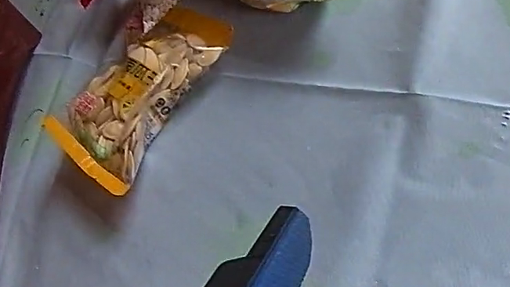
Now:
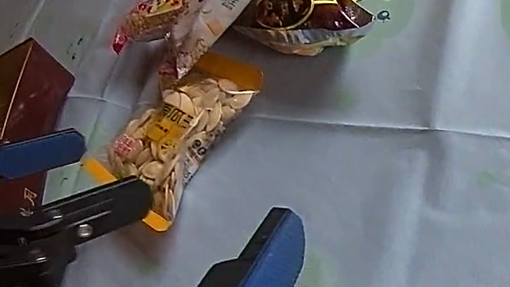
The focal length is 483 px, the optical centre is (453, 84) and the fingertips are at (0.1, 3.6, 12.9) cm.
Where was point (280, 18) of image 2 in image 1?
out of view
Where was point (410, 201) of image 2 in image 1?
[385, 170]
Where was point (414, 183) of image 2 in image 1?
[390, 151]
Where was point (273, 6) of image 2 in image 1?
out of view
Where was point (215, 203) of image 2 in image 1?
[178, 165]
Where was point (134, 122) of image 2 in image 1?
[97, 79]
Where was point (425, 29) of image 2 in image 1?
out of view
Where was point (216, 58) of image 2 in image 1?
[185, 12]
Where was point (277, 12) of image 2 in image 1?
out of view
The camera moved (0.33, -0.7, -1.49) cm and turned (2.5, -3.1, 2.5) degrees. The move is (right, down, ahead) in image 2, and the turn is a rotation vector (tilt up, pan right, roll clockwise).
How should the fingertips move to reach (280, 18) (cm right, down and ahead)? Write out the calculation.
Match in image 1: out of view, so can't triangulate
Depth ≈ 22.5 cm
Right of the camera ≈ -8.5 cm
Down from the camera ≈ -3.2 cm
Offset = (right, down, depth) - fingertips = (-8.5, -3.2, 22.5) - (0.1, 3.6, 12.9) = (-8.6, -6.8, 9.6) cm
Is that point where the fingertips would close? no
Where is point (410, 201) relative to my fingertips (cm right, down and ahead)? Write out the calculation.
Match in image 1: (385, 170)
Lens distortion: small
Corrected for the turn = (385, 170) rotated by (-2.5, 3.1, -2.5) degrees = (415, 194)
Shift in y = 194 - 201 = -7 px, too small to triangulate
Depth ≈ 20.1 cm
Right of the camera = (x - centre x) · depth / focal length = (410 - 453) · 20.1 / 483 = -1.8 cm
Down from the camera = (y - centre y) · depth / focal length = (201 - 84) · 20.1 / 483 = 4.9 cm
Offset = (right, down, depth) - fingertips = (-1.8, 4.9, 20.1) - (0.1, 3.6, 12.9) = (-1.9, 1.3, 7.2) cm
Is that point where the fingertips would close? no
